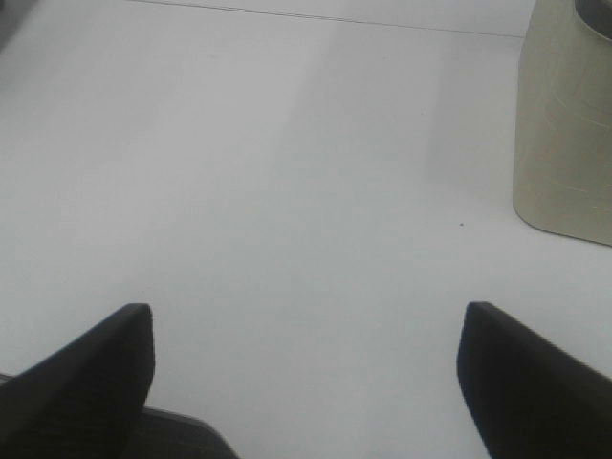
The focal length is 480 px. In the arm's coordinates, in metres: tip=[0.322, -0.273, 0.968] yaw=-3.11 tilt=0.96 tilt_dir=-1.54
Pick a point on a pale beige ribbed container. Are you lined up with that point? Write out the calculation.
Pale beige ribbed container: pixel (570, 124)
Going straight down, the gripper lands: below the image
Offset right in the image ~ 0.203 m
Offset up in the image ~ 0.214 m
Image right, in the arm's axes = (cos(yaw), sin(yaw)) = (cos(-3.11), sin(-3.11)) = (-1.000, -0.032)
Image up, in the arm's axes = (-sin(yaw), cos(yaw)) = (0.032, -1.000)
Move = offset right * image right + offset up * image up = 0.203 * (-1.000, -0.032) + 0.214 * (0.032, -1.000) = (-0.196, -0.220) m
New position = tip + move = (0.322, -0.273) + (-0.196, -0.220) = (0.126, -0.493) m
Length of the move = sqrt((-0.196)**2 + (-0.220)**2) = 0.295 m
Lined up (within 0.02 m)? 0.295 >= 0.02, so no
